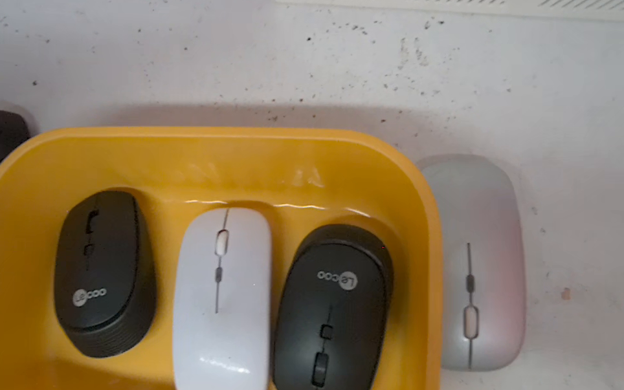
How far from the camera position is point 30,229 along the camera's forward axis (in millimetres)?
263

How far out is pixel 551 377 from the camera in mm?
231

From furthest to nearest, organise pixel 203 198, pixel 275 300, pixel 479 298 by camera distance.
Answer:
1. pixel 203 198
2. pixel 275 300
3. pixel 479 298

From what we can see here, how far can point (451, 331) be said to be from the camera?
226mm

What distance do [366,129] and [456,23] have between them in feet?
0.303

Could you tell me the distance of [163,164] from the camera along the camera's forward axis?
0.260m

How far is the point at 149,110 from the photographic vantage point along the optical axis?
31.8cm

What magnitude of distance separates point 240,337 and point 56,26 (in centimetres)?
28.4

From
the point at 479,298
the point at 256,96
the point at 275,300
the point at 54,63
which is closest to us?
the point at 479,298

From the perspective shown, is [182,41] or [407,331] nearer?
[407,331]

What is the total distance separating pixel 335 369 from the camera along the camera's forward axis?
0.720 feet

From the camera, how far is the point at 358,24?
31.9 centimetres

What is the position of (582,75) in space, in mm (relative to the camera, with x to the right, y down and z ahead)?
(168, -67, 287)

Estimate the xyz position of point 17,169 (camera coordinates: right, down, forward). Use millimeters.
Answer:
(-174, -13, 253)

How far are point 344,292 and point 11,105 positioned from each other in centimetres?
29.3

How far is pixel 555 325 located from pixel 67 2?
1.350 ft

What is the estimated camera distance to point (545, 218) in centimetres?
26.0

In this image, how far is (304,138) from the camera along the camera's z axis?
22.0 cm

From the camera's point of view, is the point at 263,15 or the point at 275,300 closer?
the point at 275,300

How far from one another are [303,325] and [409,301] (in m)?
0.059

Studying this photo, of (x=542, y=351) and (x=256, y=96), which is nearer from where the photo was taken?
(x=542, y=351)

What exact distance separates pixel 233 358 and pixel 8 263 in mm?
146

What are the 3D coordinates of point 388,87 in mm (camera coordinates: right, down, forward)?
(50, -65, 300)
